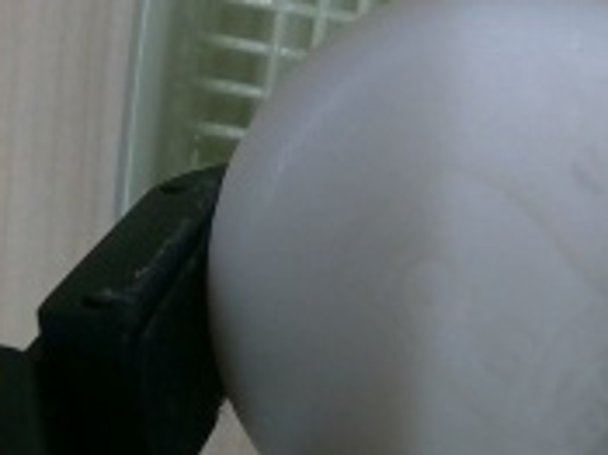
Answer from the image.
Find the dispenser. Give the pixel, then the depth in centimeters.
Not in view.
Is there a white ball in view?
Yes.
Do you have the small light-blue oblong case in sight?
No.
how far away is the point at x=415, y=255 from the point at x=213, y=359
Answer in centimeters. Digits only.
2.8
